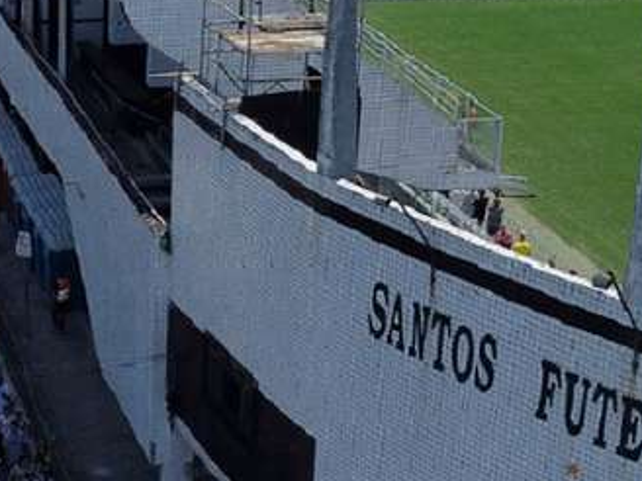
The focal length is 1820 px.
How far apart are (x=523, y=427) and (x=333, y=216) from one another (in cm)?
315

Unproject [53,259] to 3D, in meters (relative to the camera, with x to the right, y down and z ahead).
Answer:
(-4.61, 0.32, 31.18)

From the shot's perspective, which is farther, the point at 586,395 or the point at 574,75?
the point at 574,75

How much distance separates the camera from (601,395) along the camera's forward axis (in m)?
15.3

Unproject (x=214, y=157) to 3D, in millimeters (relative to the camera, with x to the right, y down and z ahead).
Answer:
(-1210, -943, 20586)

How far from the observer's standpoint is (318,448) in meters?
18.5

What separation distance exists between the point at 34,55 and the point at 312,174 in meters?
13.4

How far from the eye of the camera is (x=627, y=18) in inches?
1775

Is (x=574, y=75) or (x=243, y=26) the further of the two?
(x=574, y=75)

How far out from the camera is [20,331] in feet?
103

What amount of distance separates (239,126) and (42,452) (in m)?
8.45

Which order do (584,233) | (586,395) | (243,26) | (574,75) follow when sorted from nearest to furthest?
(586,395) → (243,26) → (584,233) → (574,75)

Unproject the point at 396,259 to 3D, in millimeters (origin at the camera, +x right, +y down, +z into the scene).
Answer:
(704, 175, 17118)

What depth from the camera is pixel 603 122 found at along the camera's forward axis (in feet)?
116

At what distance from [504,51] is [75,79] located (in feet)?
43.5

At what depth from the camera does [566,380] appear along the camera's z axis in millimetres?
15579

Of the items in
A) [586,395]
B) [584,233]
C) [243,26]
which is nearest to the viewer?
[586,395]

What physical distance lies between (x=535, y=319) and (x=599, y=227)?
1341cm

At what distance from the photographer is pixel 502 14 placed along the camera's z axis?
45183 mm

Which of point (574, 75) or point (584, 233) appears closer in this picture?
point (584, 233)

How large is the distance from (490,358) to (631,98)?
858 inches

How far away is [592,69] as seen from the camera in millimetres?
39693

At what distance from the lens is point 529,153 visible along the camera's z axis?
109 ft
